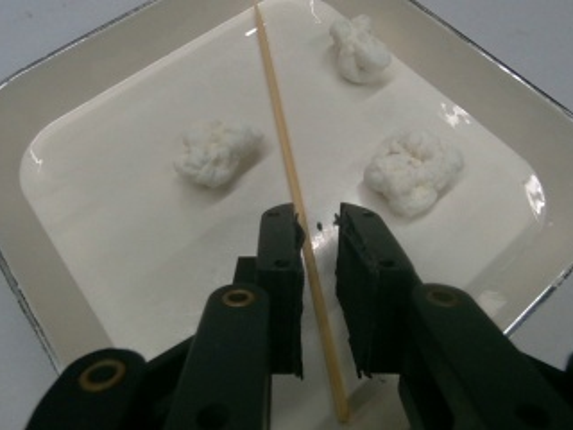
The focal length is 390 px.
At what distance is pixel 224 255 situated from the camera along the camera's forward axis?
0.12 meters

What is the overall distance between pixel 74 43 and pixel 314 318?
0.12 meters

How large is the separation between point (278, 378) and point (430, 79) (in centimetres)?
11.3

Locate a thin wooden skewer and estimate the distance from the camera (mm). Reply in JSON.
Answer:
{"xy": [290, 171], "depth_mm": 127}

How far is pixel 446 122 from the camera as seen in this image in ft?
0.44

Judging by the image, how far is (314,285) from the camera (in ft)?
0.37

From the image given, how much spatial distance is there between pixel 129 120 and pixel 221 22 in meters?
0.06

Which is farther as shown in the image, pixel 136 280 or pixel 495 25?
pixel 495 25

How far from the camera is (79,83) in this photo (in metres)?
0.13

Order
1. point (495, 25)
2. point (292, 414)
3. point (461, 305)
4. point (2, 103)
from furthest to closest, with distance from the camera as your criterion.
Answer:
1. point (495, 25)
2. point (2, 103)
3. point (292, 414)
4. point (461, 305)

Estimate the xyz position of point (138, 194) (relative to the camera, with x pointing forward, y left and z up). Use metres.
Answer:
(0.124, 0.048, 0.007)

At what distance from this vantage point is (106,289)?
112 mm

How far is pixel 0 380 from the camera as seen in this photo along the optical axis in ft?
0.34

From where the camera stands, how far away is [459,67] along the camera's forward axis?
0.430 ft

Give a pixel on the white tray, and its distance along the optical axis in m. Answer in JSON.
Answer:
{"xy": [4, 171], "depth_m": 0.121}

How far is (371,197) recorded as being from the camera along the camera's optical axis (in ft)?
0.40

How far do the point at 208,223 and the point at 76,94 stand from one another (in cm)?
6.9

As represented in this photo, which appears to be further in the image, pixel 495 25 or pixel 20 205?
pixel 495 25

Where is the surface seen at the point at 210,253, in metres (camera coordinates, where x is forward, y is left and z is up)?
(0.116, 0.023, -0.012)
